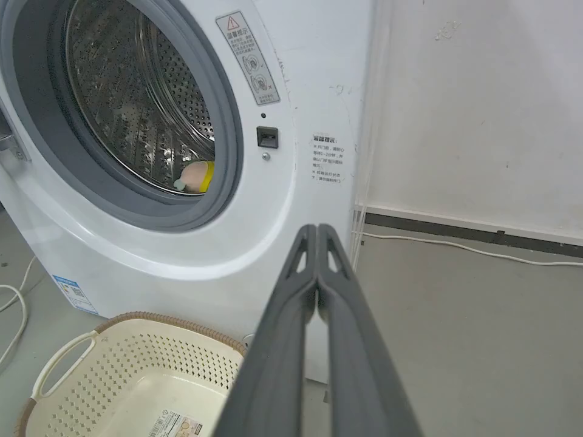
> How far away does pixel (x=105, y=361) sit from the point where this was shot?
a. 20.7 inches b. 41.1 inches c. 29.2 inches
a
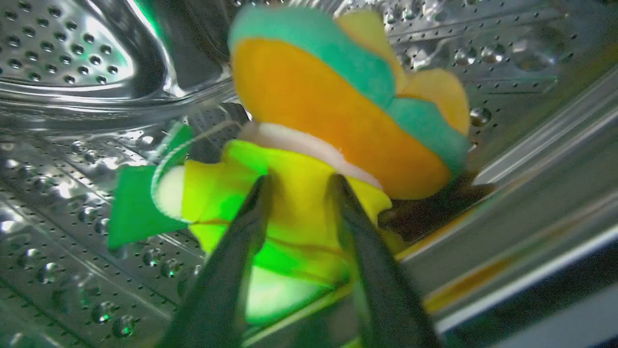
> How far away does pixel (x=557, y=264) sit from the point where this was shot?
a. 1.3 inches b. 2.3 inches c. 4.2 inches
b
